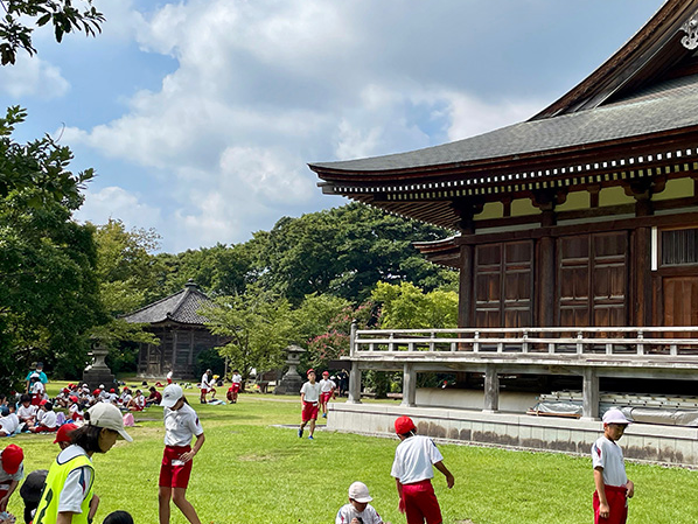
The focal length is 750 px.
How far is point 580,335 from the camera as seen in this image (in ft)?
51.5

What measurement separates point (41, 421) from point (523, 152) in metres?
14.5

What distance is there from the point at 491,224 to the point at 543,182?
268 cm

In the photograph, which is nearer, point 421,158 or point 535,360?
point 535,360

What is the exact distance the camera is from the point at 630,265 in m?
17.1

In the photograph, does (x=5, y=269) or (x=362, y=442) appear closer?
(x=362, y=442)

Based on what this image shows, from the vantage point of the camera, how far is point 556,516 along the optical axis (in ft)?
32.7

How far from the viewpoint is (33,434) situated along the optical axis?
19.9 m

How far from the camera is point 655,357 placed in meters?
14.6

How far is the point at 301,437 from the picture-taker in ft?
58.7

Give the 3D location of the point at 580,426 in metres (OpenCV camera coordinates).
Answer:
(4.70, 3.33, 15.09)

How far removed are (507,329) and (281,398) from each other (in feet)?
69.7

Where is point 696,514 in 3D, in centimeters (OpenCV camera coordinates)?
(470, 341, 1004)

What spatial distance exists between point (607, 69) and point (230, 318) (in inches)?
1076

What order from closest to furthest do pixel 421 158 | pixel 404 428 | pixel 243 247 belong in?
pixel 404 428 < pixel 421 158 < pixel 243 247

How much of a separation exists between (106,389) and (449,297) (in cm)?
1743

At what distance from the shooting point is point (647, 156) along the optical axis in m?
15.1

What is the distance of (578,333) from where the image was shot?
16.7m

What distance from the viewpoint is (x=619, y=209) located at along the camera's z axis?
17410 millimetres

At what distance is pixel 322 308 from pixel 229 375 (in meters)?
7.45

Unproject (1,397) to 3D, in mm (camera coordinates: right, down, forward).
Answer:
(-11444, 4462, 25202)

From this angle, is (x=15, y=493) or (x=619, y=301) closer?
(x=15, y=493)

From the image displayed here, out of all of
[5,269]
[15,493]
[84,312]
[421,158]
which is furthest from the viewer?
[84,312]
